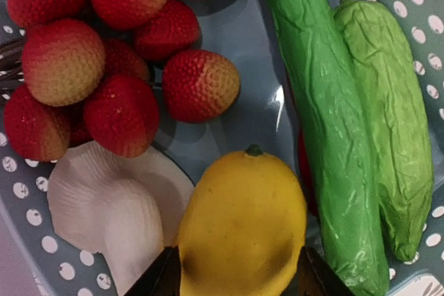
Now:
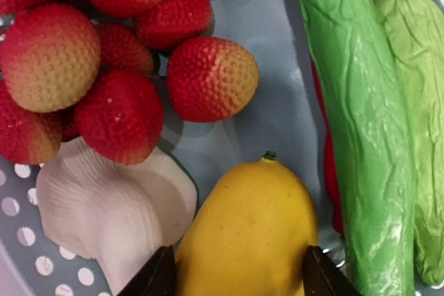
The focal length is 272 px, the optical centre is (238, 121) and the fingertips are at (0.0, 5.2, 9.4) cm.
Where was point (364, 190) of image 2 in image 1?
[329, 163]
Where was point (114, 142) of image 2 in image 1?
[116, 132]
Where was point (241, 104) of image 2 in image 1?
[225, 106]
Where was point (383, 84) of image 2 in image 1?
[340, 76]
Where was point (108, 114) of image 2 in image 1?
[111, 107]
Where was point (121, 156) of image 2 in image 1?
[122, 147]
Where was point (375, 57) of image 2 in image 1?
[332, 54]
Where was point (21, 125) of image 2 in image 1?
[34, 122]
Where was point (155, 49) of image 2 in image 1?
[150, 60]
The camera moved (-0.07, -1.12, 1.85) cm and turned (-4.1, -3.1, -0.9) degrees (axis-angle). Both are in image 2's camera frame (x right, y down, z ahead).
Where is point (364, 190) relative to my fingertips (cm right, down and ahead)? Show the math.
Same point in image 1: (329, 163)
Lens distortion: too large to triangulate
Depth by eye ≈ 7.8 cm
Right of the camera ≈ 4.0 cm
Down from the camera ≈ 2.2 cm
From the fingertips = (right, down, depth) − fingertips = (4.0, 2.2, 7.8) − (0.0, 5.2, 9.4) = (4.0, -3.0, -1.6) cm
Is that point where the fingertips would close? no
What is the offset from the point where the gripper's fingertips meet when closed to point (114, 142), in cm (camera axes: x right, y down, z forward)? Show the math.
Same point in image 1: (116, 132)
Lens distortion: large, but it mostly cancels out here
Without the rotation = (116, 132) rotated by (4.1, 3.1, 0.9) degrees = (133, 111)
Disparity in y = 111 − 142 = -31 px
Pixels from centre = 111 − 121 = -10 px
Depth = (focal length × move down − pixels from centre × move ahead) / disparity = (272 × (-1.12) − (-10) × 1.85) / (-31) = (-304.64 − (-18.5)) / (-31) = -286.14 / (-31) = 9.2 cm
Right of the camera ≈ -4.5 cm
Down from the camera ≈ 0.8 cm
From the fingertips = (right, down, depth) − fingertips = (-4.5, 0.8, 9.2) − (0.0, 5.2, 9.4) = (-4.5, -4.4, -0.2) cm
Is that point where the fingertips would close? no
